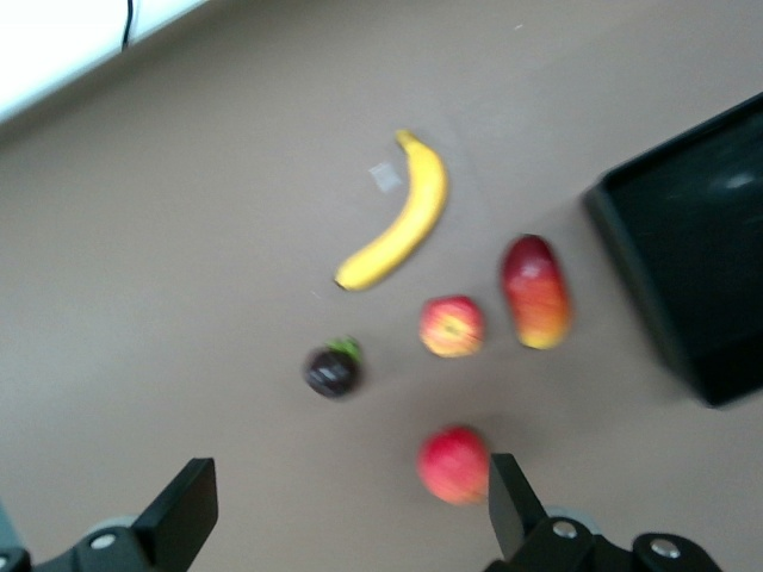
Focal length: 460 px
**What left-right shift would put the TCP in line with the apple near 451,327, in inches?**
right by 3.1 inches

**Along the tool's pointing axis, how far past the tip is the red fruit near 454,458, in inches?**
about 12.4 inches

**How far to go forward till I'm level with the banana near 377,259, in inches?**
about 14.1 inches

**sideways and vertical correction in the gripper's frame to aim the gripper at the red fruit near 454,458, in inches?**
right by 3.3 inches, down by 5.6 inches

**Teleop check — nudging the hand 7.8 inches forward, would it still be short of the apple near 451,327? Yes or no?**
yes

